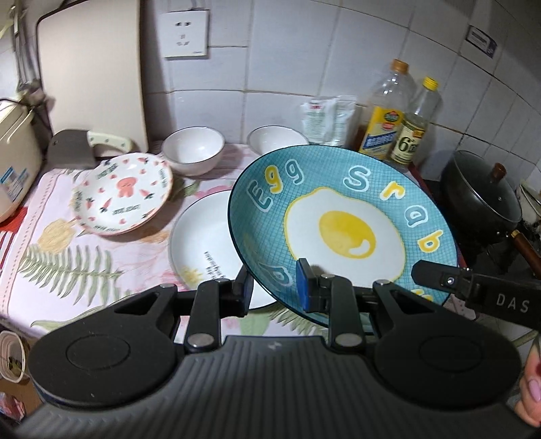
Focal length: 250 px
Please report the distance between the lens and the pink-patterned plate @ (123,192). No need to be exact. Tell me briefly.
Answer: Looks like 16 inches.
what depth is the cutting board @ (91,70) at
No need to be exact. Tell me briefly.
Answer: 13 inches or so.
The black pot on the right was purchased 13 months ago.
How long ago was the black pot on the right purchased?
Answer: 13 months ago
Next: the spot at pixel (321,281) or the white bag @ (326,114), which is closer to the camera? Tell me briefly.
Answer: The spot at pixel (321,281), by the look of it.
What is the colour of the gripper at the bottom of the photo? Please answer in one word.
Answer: Black
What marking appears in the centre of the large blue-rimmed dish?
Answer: The centre is marked with a fried egg design, with a yellow yolk surrounded by white.
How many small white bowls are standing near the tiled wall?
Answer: Two bowls
